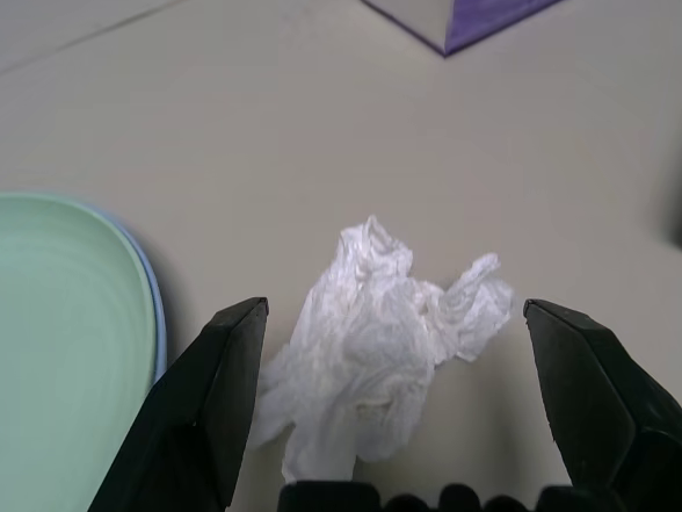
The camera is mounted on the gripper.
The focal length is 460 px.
### Between the spot at pixel 572,249 and the spot at pixel 143,216, how far is it (m)? Just the number.
0.195

### Between the spot at pixel 466,240 and the spot at pixel 1,213, how far is it (m)? Just the number.
0.205

### Between the spot at pixel 254,279 and the spot at pixel 531,21, how far is it (m)? Just the number.
0.223

### How far does the spot at pixel 67,47 lie from the point of view of this shot (m)? Just the number.
0.327

### Estimate the distance from the camera to the spot at pixel 572,249. I need it in m. Just the number.
0.180

### Tell me if the spot at pixel 1,213 is nearer to the camera than 0.44 m.
yep

